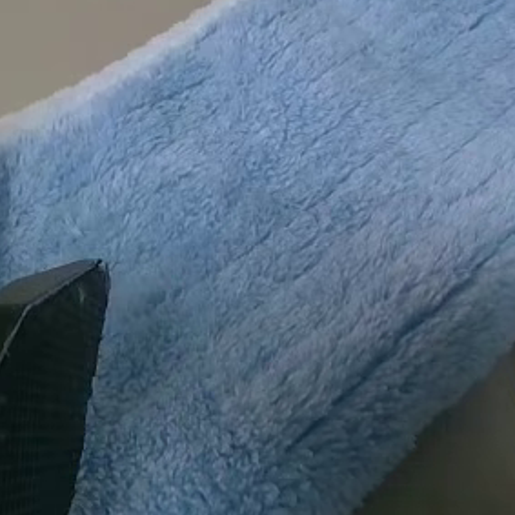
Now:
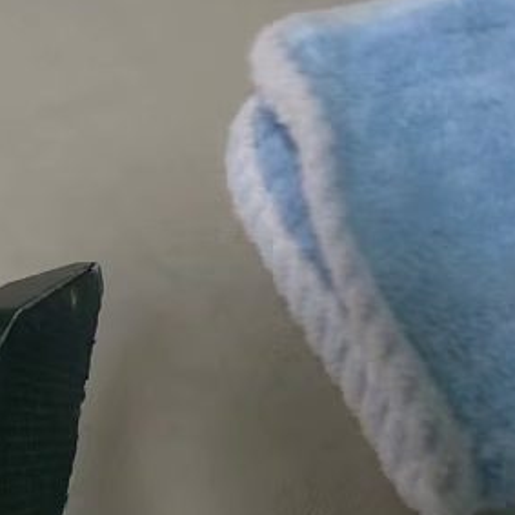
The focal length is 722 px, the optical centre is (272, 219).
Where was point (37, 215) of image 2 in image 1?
out of view
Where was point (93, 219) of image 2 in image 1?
out of view
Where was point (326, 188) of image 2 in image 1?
out of view
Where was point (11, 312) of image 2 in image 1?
on the gripper
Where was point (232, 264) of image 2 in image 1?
out of view
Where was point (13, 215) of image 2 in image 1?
out of view
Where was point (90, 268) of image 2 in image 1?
on the gripper
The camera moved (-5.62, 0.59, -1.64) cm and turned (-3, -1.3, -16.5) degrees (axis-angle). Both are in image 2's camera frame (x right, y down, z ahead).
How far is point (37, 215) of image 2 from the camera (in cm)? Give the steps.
In image 1: out of view, so can't triangulate
Depth by eye: about 14.9 cm
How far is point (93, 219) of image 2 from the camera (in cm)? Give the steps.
In image 1: out of view, so can't triangulate
Depth by eye: about 14.9 cm
